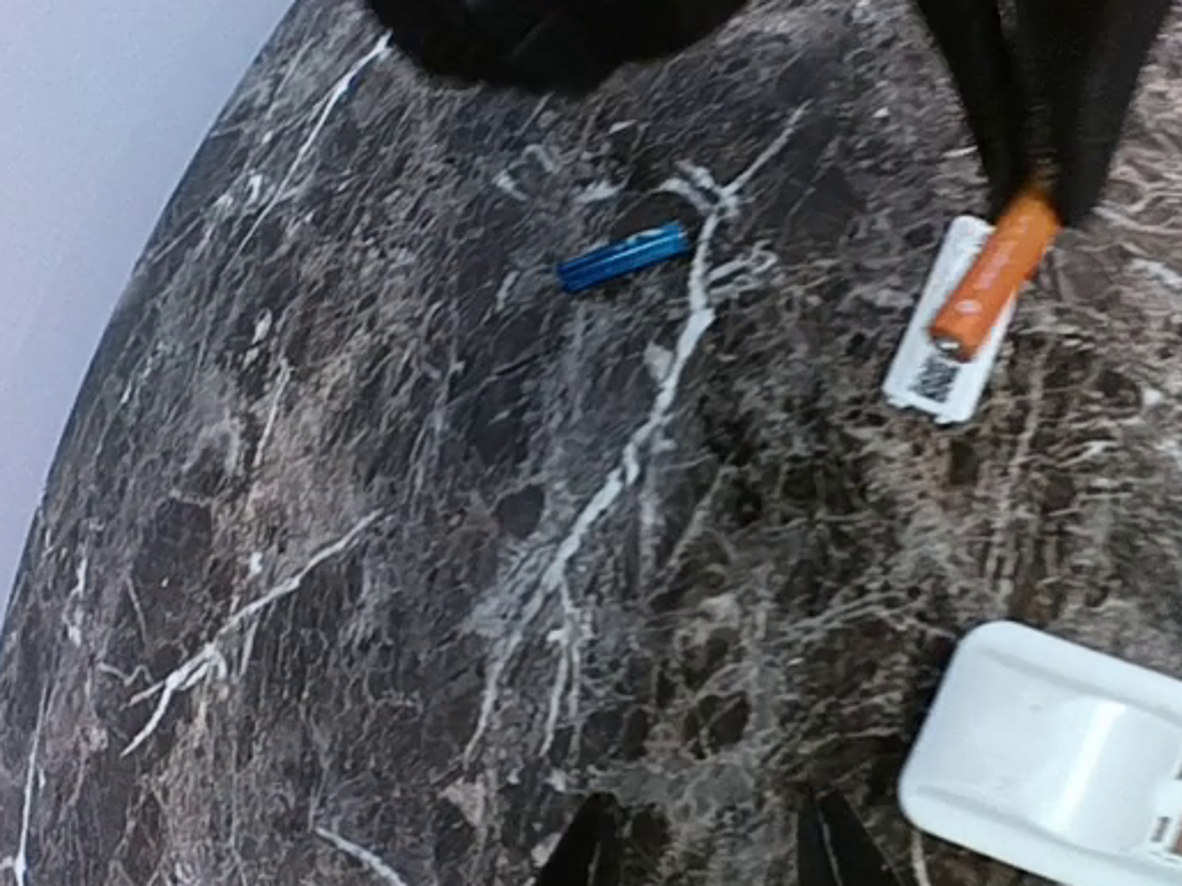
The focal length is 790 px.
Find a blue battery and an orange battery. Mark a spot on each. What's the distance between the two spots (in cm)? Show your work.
Blue battery: at (647, 249), depth ≈ 23.9 cm
Orange battery: at (1029, 226), depth ≈ 12.9 cm
Gap across the image ≈ 7.6 cm
Depth gap = 23.9 - 12.9 = 11.0 cm
Total distance = sqrt(gap across the image^2 + depth gap^2) = sqrt(7.6^2 + 11.0^2) = 13.4 cm
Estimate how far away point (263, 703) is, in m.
0.229
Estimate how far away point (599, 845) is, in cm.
7.7
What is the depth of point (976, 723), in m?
0.147
